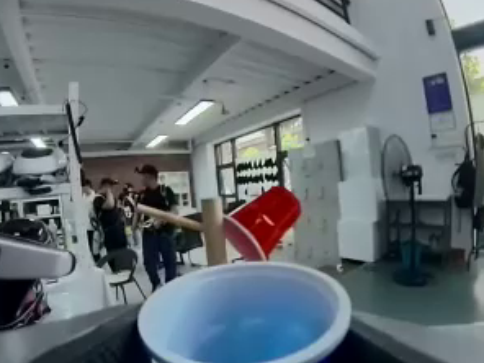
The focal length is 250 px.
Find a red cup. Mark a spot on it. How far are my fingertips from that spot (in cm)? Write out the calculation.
Where the fingertips would meet: pixel (228, 305), depth: about 10.7 cm
Red cup: pixel (259, 226), depth: about 24.4 cm
Ahead = object depth - fingertip depth = 24.4 - 10.7 = 13.7 cm
Right of the fingertips: about 2.2 cm
Down from the fingertips: about -1.6 cm
Distance = sqrt(ahead^2 + right^2 + down^2) = sqrt(13.7^2 + 2.2^2 + (-1.6)^2) = 14.0 cm
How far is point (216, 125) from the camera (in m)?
5.14
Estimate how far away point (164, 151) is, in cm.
531.2
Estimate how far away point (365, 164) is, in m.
2.88
